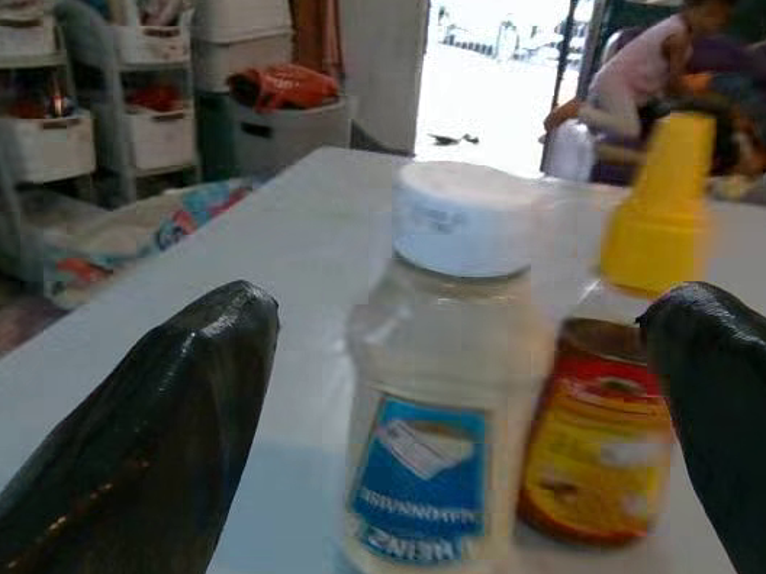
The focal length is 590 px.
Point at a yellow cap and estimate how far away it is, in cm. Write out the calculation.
Location: (655, 236)
Opposite edges: (649, 293), (665, 118)
Apparent span = √((665 - 649)² + (293 - 118)²) = 176 px
Physical span ≈ 5.8 cm
Depth = focal length × physical span / apparent span = 590 × 5.8 / 176 = 19.4 cm
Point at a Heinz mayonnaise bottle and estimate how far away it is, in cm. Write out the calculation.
Location: (451, 342)
Opposite edges: (357, 370), (540, 386)
Apparent span = √((540 - 357)² + (386 - 370)²) = 184 px
Physical span ≈ 5.6 cm
Depth = focal length × physical span / apparent span = 590 × 5.6 / 184 = 18.0 cm
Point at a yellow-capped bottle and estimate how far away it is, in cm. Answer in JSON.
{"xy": [599, 441], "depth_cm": 20.2}
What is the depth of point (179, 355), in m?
0.070
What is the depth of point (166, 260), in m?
0.415
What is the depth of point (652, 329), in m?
0.102
